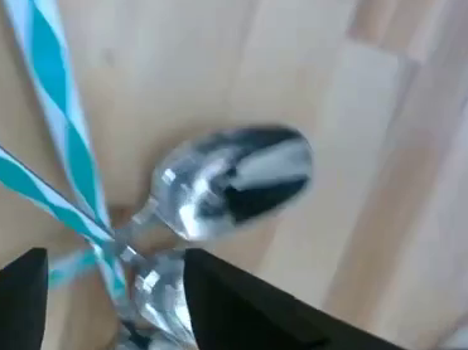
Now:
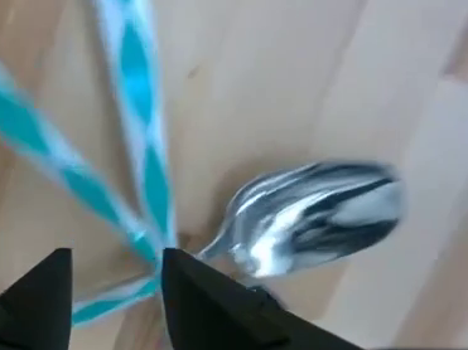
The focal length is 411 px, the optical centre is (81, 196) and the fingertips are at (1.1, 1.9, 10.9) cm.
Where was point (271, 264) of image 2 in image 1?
[199, 227]
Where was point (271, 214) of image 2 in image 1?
[192, 181]
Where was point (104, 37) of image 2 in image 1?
[14, 31]
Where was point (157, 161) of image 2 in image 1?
[81, 144]
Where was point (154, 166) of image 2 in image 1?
[79, 149]
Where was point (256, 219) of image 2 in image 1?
[179, 187]
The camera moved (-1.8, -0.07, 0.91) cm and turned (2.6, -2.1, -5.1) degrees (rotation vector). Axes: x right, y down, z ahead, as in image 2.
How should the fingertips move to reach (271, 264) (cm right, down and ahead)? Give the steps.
Match in image 1: (199, 227)
Lens distortion: small
With the camera's turn undone = (199, 227) rotated by (-2.6, 2.1, 5.1) degrees = (212, 258)
Shift in x = 212 - 271 = -59 px
Pixels from centre = 212 - 81 = 131 px
Depth = (focal length * move right - pixels from centre * move ahead) / shift = (411 * (-1.8) - 131 * 0.91) / (-59) = (-739.8 - 119.21) / (-59) = -859.01 / (-59) = 14.6 cm
Right of the camera = (x - centre x) * depth / focal length = (271 - 81) * 14.6 / 411 = 6.7 cm
Down from the camera = (y - centre y) * depth / focal length = (264 - 196) * 14.6 / 411 = 2.4 cm
Offset = (right, down, depth) - fingertips = (6.7, 2.4, 14.6) - (1.1, 1.9, 10.9) = (5.6, 0.5, 3.7) cm
Is that point where the fingertips would close? no
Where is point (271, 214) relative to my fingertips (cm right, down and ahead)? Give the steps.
Match in image 1: (192, 181)
Lens distortion: small
With the camera's turn undone = (192, 181) rotated by (-2.6, 2.1, 5.1) degrees = (208, 210)
Shift in x = 208 - 271 = -63 px
Pixels from centre = 208 - 81 = 127 px
Depth = (focal length * move right - pixels from centre * move ahead) / shift = (411 * (-1.8) - 127 * 0.91) / (-63) = (-739.8 - 115.57) / (-63) = -855.37 / (-63) = 13.6 cm
Right of the camera = (x - centre x) * depth / focal length = (271 - 81) * 13.6 / 411 = 6.3 cm
Down from the camera = (y - centre y) * depth / focal length = (214 - 196) * 13.6 / 411 = 0.6 cm
Offset = (right, down, depth) - fingertips = (6.3, 0.6, 13.6) - (1.1, 1.9, 10.9) = (5.2, -1.3, 2.7) cm
Is that point where the fingertips would close? no
